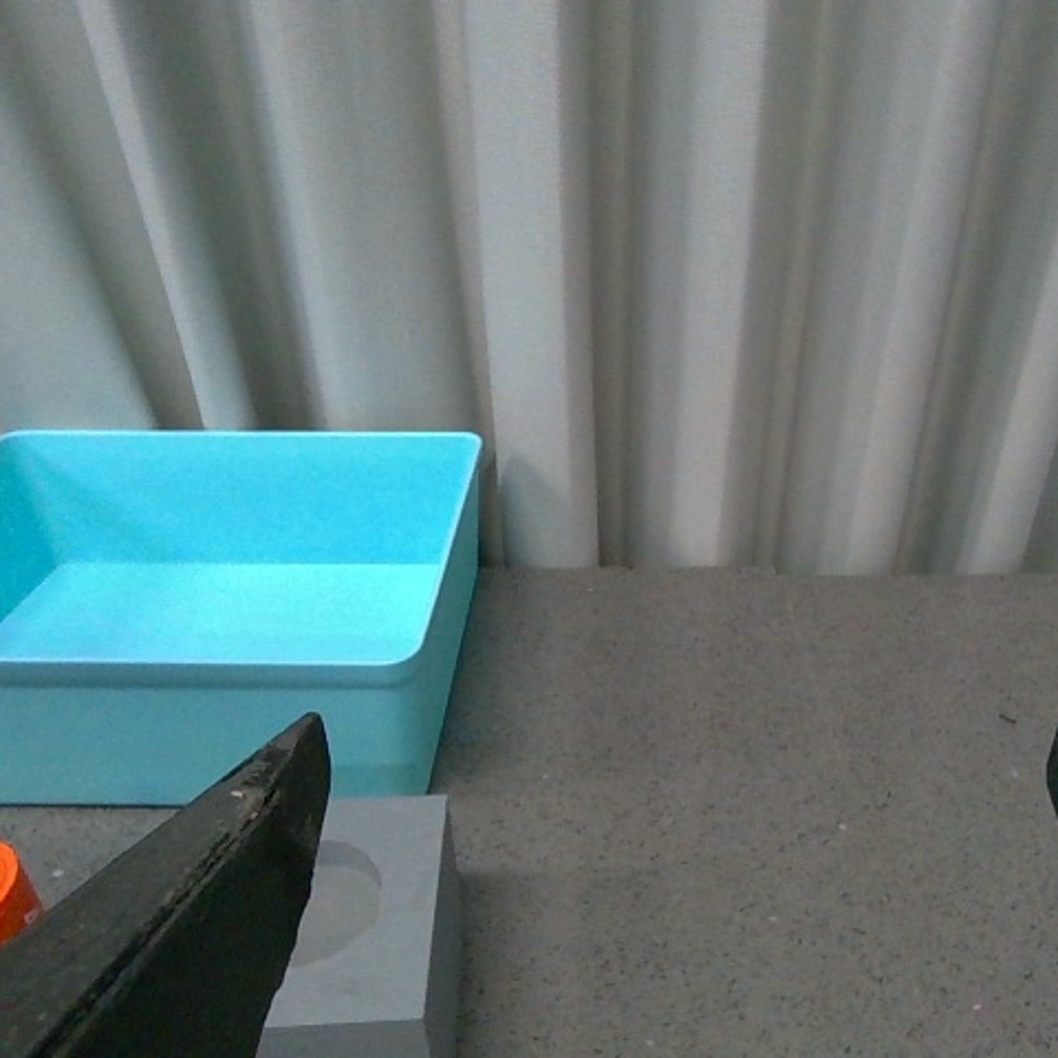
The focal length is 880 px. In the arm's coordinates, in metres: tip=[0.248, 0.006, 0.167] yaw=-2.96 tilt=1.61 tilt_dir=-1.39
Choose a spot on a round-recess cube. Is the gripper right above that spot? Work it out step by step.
Round-recess cube: pixel (366, 948)
Where the gripper would land: below the picture
Offset right in the picture: about -0.087 m
Offset up in the picture: about 0.109 m
Picture right, in the arm's axes = (cos(yaw), sin(yaw)) = (cos(-2.96), sin(-2.96)) = (-0.984, -0.181)
Picture up, in the arm's axes = (-sin(yaw), cos(yaw)) = (0.181, -0.984)
Move = offset right * picture right + offset up * picture up = -0.087 * (-0.984, -0.181) + 0.109 * (0.181, -0.984) = (0.105, -0.092) m
Goal = tip + move = (0.248, 0.006) + (0.105, -0.092) = (0.353, -0.086) m
Distance to move = sqrt(0.105^2 + (-0.092)^2) = 0.140 m
Lined up (within 0.02 m)? 0.140 >= 0.02, so no
